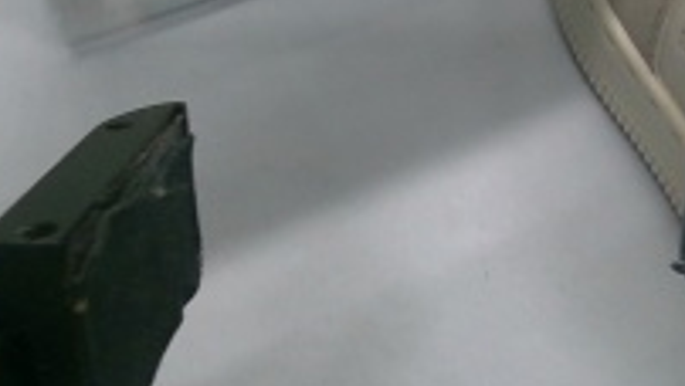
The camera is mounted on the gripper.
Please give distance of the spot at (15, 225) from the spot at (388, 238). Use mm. Approximately 89 mm.
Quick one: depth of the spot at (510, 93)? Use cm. It's 17.3 cm away.
